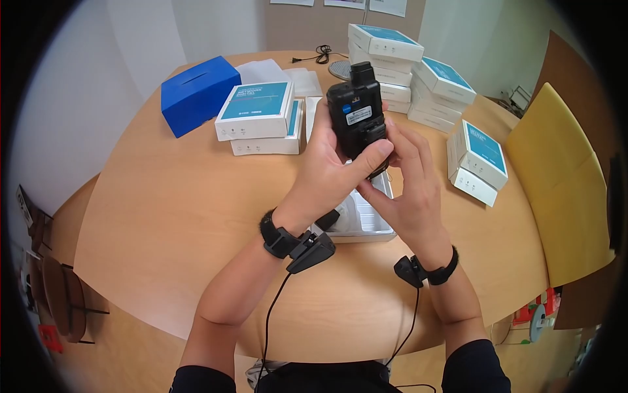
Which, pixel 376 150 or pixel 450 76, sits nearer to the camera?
pixel 376 150

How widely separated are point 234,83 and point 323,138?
1.570 ft

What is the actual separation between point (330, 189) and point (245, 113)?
1.122 feet

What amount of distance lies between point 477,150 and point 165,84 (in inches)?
40.92

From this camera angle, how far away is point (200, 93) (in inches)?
18.06

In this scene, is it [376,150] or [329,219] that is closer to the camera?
[376,150]

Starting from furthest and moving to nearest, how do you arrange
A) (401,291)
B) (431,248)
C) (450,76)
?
(450,76)
(401,291)
(431,248)

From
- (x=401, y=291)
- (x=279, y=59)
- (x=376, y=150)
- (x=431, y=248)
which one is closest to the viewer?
(x=376, y=150)

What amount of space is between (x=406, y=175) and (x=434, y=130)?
0.56 metres

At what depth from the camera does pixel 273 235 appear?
226 millimetres

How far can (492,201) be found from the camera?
1.425 feet

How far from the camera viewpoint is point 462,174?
0.44m

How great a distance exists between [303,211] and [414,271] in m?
0.21

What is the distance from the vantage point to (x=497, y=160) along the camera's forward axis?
405mm

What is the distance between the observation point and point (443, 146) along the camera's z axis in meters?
0.55

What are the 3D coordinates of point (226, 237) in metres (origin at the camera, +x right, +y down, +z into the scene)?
(-0.186, 0.071, 0.386)

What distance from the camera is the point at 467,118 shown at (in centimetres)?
85.9

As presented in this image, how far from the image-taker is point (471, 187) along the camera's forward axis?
44.0 cm

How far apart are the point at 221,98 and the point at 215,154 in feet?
0.60

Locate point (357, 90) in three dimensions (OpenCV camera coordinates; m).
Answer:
(0.038, -0.105, 0.162)

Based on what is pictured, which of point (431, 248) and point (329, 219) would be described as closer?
point (431, 248)

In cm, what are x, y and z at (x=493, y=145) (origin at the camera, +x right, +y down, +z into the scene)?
(56.9, -18.8, 43.5)

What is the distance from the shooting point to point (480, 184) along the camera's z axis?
43.4 cm
